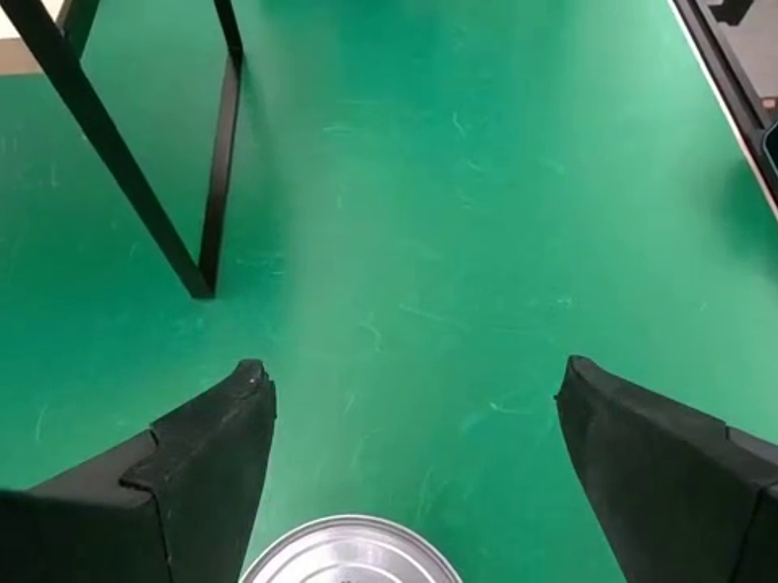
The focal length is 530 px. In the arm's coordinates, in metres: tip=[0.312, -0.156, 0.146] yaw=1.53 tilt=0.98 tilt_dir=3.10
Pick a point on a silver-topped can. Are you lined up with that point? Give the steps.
Silver-topped can: at (350, 553)
Where the gripper would land if lowered vertically: (392, 530)
Gap right in the image ~ -0.015 m
Gap up in the image ~ -0.016 m
Image right, in the arm's axes = (cos(yaw), sin(yaw)) = (cos(1.53), sin(1.53)) = (0.041, 0.999)
Image up, in the arm's axes = (-sin(yaw), cos(yaw)) = (-0.999, 0.041)
Move = gap right * image right + gap up * image up = -0.015 * (0.041, 0.999) + (-0.016) * (-0.999, 0.041) = (0.015, -0.016) m
New position = tip + move = (0.312, -0.156) + (0.015, -0.016) = (0.327, -0.172) m
Distance to move = sqrt(0.015**2 + (-0.016)**2) = 0.022 m
Lined up (within 0.02 m)? 0.022 >= 0.02, so no
